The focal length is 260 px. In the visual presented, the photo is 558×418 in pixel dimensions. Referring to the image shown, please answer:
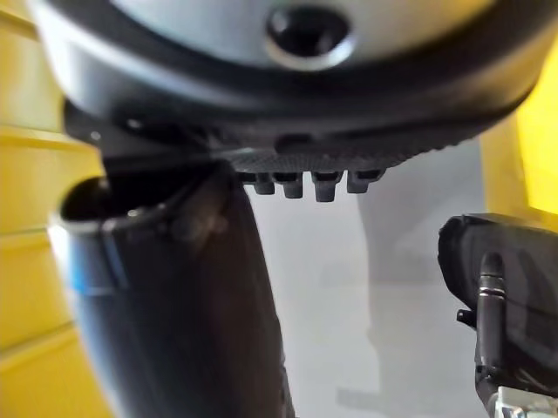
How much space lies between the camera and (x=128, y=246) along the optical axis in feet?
0.148

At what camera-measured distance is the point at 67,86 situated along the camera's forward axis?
1.68 inches

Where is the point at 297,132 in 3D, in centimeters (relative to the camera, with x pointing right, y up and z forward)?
(0.2, 1.5, 4.8)

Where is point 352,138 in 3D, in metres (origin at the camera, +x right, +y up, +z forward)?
(0.013, 0.015, 0.051)

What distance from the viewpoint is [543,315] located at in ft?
0.450

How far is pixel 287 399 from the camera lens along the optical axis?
0.083 m

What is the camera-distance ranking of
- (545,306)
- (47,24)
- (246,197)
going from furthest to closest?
(545,306) → (246,197) → (47,24)

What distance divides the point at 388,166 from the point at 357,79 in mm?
29

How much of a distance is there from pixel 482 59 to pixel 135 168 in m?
0.062

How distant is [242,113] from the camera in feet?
0.148

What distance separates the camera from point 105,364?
53mm

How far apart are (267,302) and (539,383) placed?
152 millimetres

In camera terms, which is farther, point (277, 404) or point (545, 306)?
point (545, 306)

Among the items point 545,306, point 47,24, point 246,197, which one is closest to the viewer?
point 47,24

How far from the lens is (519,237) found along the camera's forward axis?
13.3 cm

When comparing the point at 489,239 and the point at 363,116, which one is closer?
the point at 363,116

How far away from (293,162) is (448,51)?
33mm

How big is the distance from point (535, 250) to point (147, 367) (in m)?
0.170

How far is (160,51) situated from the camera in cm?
3.9

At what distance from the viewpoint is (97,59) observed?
39 mm

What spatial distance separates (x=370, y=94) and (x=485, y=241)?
16.3 cm

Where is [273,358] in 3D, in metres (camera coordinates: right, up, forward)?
(-0.003, -0.038, 0.069)
